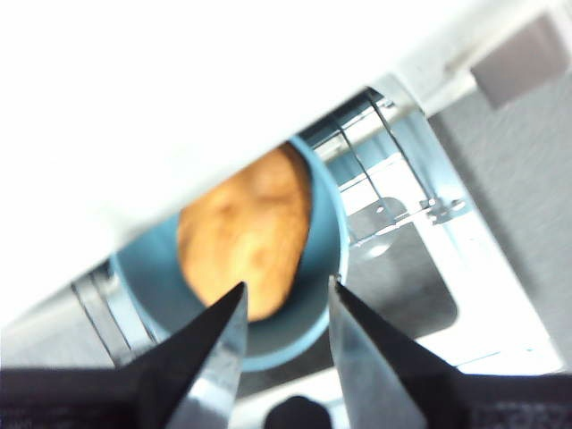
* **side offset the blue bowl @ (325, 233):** right by 1.5 centimetres
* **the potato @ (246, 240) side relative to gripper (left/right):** left
